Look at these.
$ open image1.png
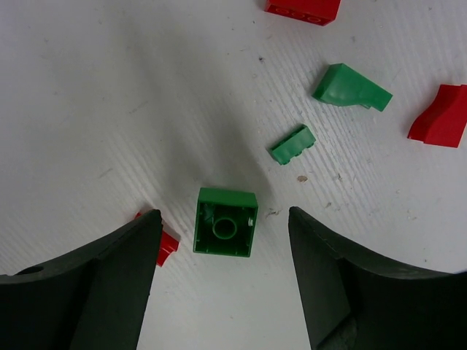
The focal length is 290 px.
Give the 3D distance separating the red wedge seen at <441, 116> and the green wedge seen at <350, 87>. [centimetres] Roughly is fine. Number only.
5
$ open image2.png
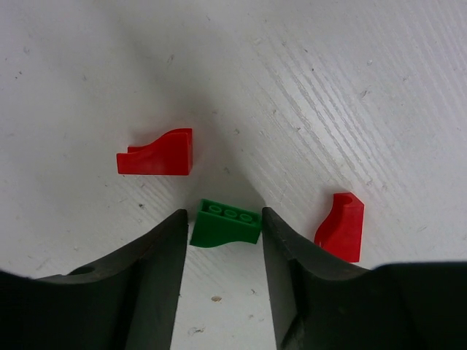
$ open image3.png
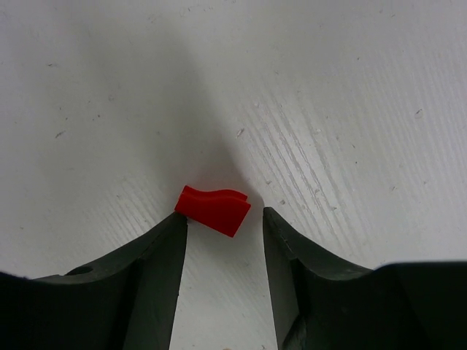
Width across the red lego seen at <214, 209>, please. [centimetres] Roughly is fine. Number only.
2
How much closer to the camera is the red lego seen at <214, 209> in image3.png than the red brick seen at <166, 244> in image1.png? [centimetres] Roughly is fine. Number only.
3
